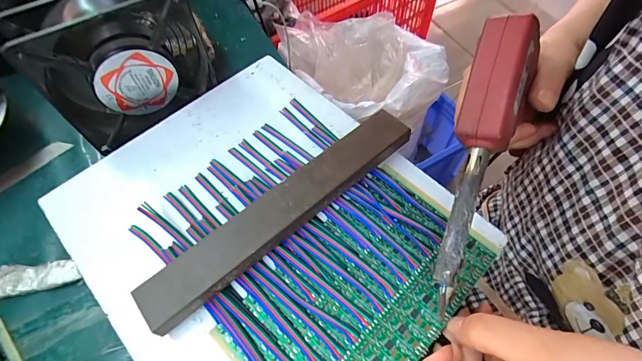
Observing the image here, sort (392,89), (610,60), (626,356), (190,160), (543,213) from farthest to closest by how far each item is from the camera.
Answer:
(392,89) > (190,160) > (543,213) > (610,60) > (626,356)

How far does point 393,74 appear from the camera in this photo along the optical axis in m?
0.76

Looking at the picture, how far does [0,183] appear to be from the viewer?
1.013 ft

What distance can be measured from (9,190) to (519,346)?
15.69 inches

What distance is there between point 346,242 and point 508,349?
0.11 metres

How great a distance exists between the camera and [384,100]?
2.350 ft

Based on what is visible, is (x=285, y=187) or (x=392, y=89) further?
(x=392, y=89)

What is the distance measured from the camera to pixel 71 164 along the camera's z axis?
319 millimetres

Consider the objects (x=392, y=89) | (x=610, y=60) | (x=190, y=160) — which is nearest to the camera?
(x=610, y=60)

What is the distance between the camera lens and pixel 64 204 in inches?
10.02

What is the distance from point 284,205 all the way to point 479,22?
1817 mm

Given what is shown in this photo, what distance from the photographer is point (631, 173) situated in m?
0.19

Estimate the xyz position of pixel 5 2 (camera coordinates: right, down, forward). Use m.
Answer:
(-0.297, -0.168, 0.335)

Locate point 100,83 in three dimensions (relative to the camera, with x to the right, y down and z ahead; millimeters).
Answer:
(-164, -72, 264)

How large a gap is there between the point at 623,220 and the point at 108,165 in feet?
1.11

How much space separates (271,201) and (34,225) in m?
0.21

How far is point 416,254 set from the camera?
23.4cm

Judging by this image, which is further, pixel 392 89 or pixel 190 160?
pixel 392 89

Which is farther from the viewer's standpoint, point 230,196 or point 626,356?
point 230,196

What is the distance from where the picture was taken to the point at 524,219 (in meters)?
0.26

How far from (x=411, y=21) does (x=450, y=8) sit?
60.0 cm

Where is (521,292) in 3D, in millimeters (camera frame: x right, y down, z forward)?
(176, 98, 311)

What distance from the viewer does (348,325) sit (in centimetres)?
21.2
